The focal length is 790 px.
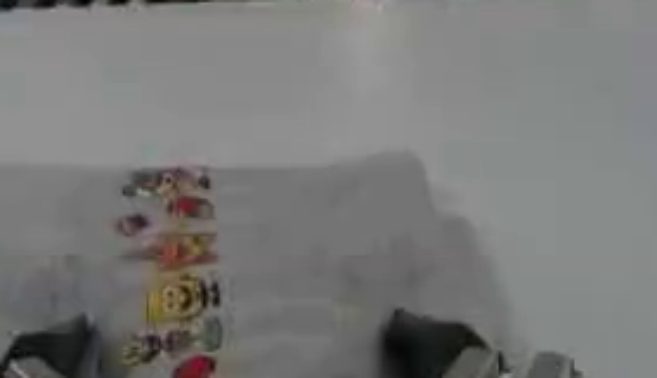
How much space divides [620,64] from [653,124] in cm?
7.9

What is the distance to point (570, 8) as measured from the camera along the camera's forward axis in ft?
1.811

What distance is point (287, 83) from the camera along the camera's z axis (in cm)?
43.3

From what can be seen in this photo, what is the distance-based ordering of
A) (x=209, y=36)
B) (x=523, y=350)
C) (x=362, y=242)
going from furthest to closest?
(x=209, y=36) → (x=362, y=242) → (x=523, y=350)

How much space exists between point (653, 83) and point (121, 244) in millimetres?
296

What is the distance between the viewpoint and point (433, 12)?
1.785 ft

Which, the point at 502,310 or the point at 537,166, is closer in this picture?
the point at 502,310

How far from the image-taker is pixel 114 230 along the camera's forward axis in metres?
0.293

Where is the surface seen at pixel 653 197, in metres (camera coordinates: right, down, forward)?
(0.128, 0.003, 0.330)

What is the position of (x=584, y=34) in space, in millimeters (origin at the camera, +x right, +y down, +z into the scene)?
(155, -95, 503)

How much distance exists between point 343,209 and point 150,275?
8.2 centimetres

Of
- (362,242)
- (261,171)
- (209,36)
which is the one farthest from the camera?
(209,36)

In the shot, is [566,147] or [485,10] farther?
[485,10]

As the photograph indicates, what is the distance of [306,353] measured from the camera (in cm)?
23.8

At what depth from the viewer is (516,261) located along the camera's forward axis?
0.289 m

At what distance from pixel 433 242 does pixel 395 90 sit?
146mm

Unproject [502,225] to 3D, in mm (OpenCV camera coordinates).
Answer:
(64, 14, 308)

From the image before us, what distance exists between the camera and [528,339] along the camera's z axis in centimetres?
25.1

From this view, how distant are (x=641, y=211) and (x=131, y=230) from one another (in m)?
0.197

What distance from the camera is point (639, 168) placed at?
350 mm

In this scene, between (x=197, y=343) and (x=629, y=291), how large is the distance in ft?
0.473

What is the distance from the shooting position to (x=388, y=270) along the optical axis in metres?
0.276

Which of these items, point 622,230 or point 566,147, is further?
point 566,147
